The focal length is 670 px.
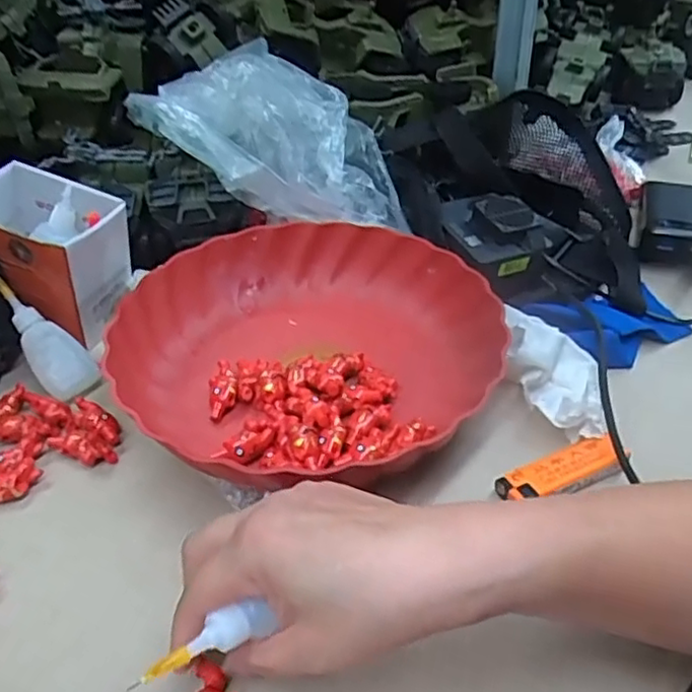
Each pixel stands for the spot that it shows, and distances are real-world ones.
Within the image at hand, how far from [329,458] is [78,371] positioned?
0.186 meters

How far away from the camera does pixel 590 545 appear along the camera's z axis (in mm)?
259

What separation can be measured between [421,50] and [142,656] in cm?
78.6

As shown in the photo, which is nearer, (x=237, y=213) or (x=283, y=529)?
(x=283, y=529)

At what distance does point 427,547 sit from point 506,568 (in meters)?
0.030

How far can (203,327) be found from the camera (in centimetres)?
49.6

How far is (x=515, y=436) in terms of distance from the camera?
0.414 metres

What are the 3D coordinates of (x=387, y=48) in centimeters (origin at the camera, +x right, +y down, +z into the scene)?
(4.9, -35.6, 80.5)

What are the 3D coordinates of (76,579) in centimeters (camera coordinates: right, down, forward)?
(-14.0, 12.1, 35.0)

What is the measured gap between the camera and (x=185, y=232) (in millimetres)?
543

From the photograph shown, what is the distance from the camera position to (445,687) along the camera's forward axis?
0.293 meters

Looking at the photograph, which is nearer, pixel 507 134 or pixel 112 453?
pixel 112 453

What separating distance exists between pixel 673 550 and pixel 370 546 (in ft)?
0.391

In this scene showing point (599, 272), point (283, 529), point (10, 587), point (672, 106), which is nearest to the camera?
point (283, 529)

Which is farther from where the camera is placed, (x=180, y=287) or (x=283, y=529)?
(x=180, y=287)

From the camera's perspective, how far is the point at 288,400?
419 millimetres

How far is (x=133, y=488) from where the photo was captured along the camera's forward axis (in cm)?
39.9

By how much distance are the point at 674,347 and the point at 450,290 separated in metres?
0.171

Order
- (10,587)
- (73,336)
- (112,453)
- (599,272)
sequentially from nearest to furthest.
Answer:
(10,587)
(112,453)
(73,336)
(599,272)

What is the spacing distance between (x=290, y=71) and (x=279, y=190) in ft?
0.358

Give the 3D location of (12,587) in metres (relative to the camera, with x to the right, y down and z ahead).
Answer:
(-0.170, 0.124, 0.344)

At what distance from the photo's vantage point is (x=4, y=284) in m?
0.453

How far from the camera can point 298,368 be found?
0.439 metres
